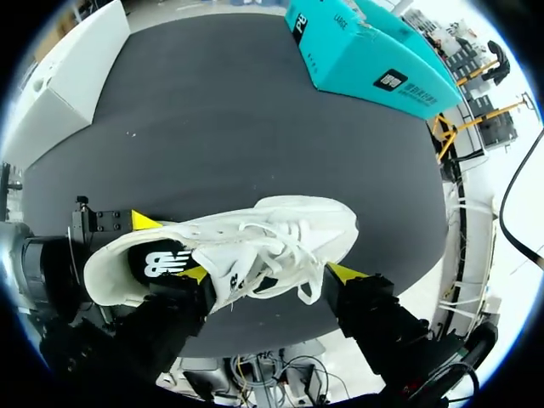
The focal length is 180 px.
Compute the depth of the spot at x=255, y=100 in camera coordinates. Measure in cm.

roughly 23.6 centimeters

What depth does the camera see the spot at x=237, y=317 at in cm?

roughly 20.2 centimeters

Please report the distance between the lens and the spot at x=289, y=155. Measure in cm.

roughly 23.8 centimeters

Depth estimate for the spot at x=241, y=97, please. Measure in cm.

roughly 23.2 centimeters

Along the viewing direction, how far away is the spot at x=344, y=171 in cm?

roughly 25.5 centimeters

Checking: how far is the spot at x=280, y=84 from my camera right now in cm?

roughly 24.9 centimeters

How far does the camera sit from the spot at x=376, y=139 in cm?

roughly 28.1 centimeters

